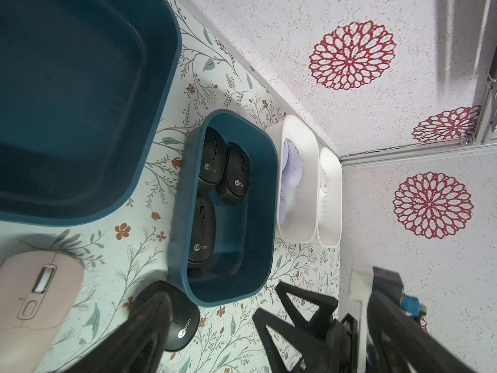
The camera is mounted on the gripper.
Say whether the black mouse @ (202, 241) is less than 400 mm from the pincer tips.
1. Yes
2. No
1.

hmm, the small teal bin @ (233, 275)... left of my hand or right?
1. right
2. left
2.

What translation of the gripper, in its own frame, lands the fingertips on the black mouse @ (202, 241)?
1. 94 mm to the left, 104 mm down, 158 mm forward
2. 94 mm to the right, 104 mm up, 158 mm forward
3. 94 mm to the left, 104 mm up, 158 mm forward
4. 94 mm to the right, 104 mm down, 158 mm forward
1.

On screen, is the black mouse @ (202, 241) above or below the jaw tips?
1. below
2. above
2.

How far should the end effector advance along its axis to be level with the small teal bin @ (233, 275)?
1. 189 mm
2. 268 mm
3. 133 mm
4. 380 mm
1.

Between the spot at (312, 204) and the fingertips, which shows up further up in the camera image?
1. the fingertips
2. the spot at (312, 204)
2.

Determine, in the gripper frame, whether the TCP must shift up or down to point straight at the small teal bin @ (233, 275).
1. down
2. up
1.

